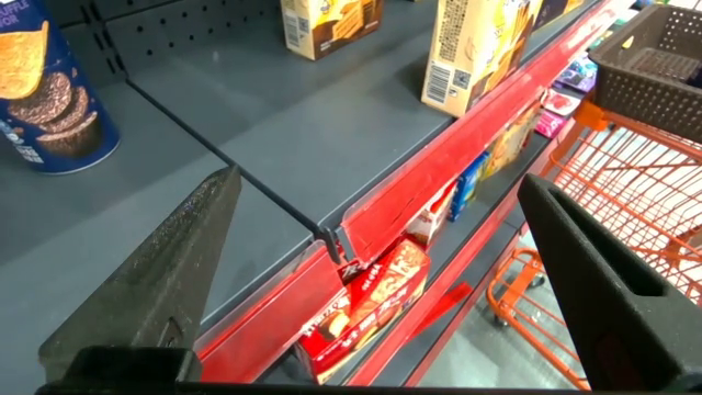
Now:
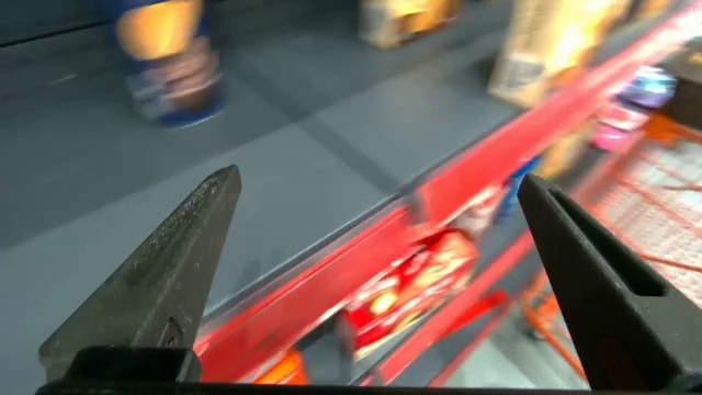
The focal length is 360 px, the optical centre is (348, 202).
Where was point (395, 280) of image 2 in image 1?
[348, 300]
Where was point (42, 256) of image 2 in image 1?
out of view
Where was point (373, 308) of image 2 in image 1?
[331, 331]
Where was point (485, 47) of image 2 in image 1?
[415, 51]
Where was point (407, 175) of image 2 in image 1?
[331, 208]
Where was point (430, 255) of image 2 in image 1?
[386, 266]
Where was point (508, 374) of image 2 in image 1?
[480, 364]
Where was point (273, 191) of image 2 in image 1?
hidden
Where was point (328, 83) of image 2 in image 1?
[244, 106]
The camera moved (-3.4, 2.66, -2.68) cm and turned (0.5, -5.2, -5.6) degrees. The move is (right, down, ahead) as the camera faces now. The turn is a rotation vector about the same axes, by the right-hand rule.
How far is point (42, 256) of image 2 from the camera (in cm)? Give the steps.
Same point in image 1: out of view, so can't triangulate
Depth by eye ~ 22.4 cm
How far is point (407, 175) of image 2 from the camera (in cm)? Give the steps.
Same point in image 1: (331, 208)
Lens distortion: small
Corrected for the turn = (331, 208) rotated by (-0.5, 5.2, 5.6) degrees = (363, 211)
Disparity in x = 363 - 407 = -44 px
Pixels from centre = 363 - 348 = 15 px
Depth = (focal length * move right - pixels from centre * move ahead) / disparity = (360 * (-3.4) - 15 * (-2.68)) / (-44) = (-1224 - (-40.2)) / (-44) = -1183.8 / (-44) = 26.9 cm
